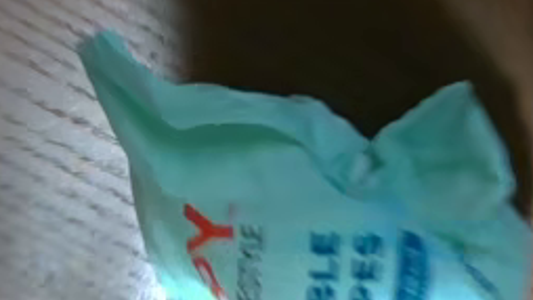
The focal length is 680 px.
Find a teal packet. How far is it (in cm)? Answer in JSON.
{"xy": [343, 244], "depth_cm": 10.2}
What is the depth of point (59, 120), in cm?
13.0
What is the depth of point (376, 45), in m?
0.126
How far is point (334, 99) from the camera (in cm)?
12.9
